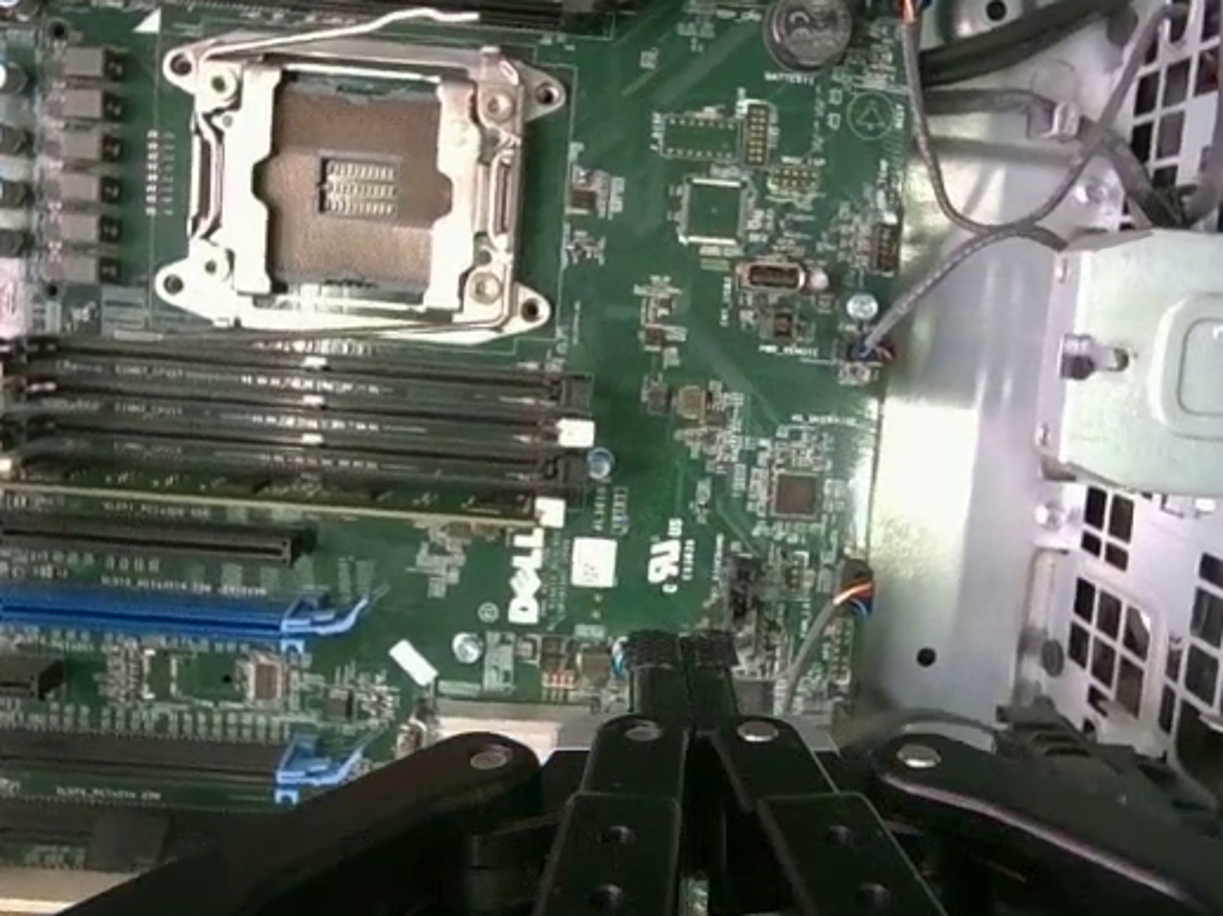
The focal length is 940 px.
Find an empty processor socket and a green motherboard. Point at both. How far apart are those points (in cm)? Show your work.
Empty processor socket: at (360, 185), depth ≈ 24.2 cm
Green motherboard: at (689, 278), depth ≈ 24.8 cm
Difference across the image ≈ 8.9 cm
Depth difference = 24.8 − 24.2 = 0.6 cm
Straight-line distance = √(difference across the image² + depth difference²) = √(8.9² + 0.6²) = 8.9 cm
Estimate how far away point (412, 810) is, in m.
0.091
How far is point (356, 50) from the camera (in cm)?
23.7
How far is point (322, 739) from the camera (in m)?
0.257
